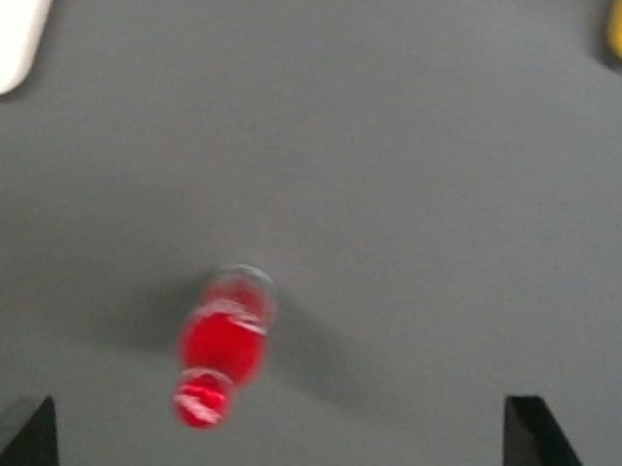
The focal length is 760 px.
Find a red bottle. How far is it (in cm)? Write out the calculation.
Pixel: (224, 336)
Edges: (182, 336), (262, 358)
Span in the image = √((262 − 182)² + (358 − 336)²) = 83 px
Real span ≈ 5.3 cm
Depth = focal length × real span / span in the image = 760 × 5.3 / 83 = 48.5 cm
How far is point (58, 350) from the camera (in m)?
0.610
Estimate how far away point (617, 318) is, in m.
0.609
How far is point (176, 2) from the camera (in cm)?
57.1
